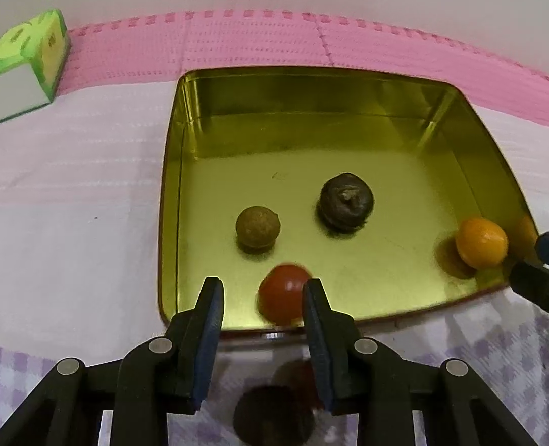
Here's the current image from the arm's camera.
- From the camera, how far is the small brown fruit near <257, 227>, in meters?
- 0.176 m
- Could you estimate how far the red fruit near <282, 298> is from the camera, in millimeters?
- 152 mm
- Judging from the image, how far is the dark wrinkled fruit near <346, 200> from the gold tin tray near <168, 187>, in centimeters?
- 10.4 cm
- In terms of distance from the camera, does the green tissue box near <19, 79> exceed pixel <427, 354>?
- Yes
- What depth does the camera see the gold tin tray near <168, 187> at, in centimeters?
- 15.6 cm
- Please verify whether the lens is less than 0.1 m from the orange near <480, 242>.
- No
